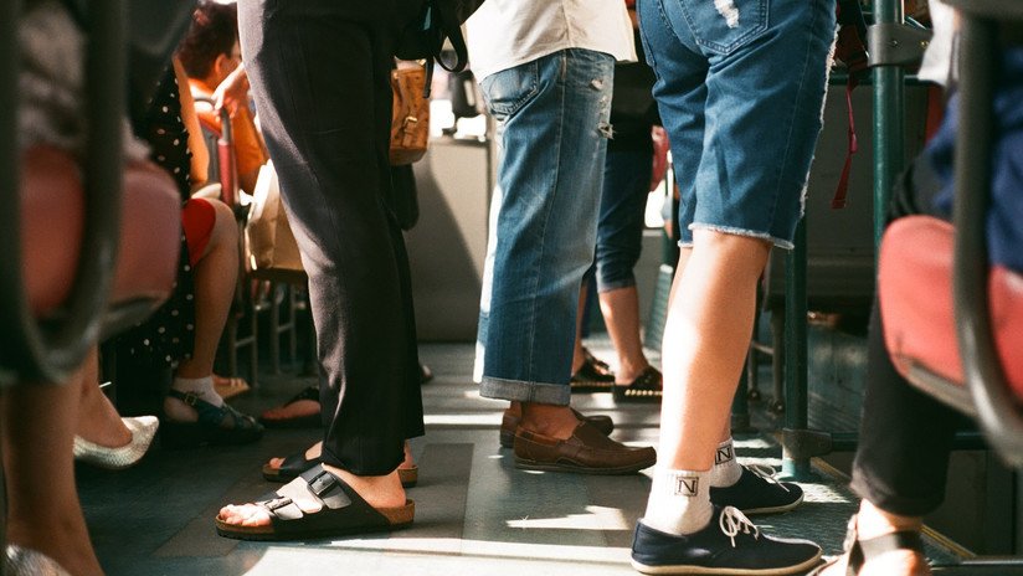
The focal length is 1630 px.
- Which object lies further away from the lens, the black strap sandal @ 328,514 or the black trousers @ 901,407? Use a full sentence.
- Of the black strap sandal @ 328,514 and the black trousers @ 901,407, the one with the larger depth is the black strap sandal.
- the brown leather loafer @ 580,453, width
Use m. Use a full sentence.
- The estimated width of the brown leather loafer @ 580,453 is 0.09 m.
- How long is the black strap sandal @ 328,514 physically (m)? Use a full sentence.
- End to end, the black strap sandal @ 328,514 spans about 0.30 m.
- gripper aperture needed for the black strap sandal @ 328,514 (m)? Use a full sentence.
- The width across the black strap sandal @ 328,514 works out to 0.10 m.
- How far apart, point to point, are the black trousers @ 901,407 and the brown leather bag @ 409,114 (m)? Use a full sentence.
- The distance of the black trousers @ 901,407 from the brown leather bag @ 409,114 is about 1.60 m.
